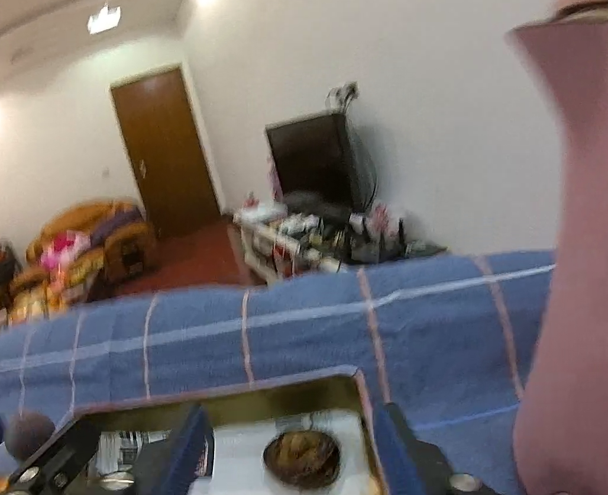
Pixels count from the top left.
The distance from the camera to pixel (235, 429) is 21 centimetres.
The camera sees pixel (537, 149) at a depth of 81 centimetres.
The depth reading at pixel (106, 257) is 293 centimetres.
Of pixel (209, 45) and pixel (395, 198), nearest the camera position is pixel (395, 198).
